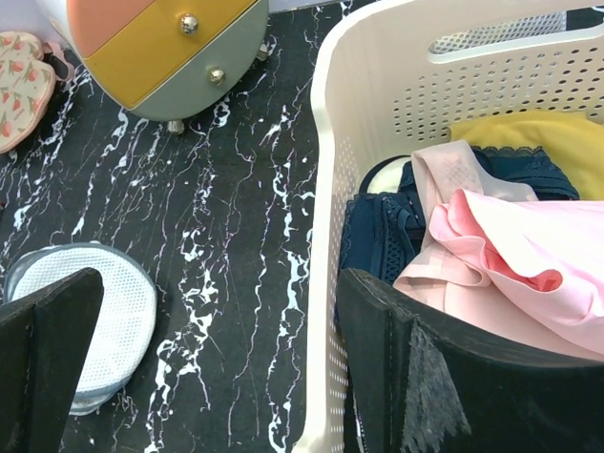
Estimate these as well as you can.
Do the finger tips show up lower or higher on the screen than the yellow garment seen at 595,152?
lower
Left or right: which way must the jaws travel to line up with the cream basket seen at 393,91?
right
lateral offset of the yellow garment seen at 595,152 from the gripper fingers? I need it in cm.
right 28.5 cm
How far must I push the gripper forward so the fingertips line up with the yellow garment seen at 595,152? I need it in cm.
16.0 cm
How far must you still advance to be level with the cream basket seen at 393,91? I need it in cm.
22.3 cm
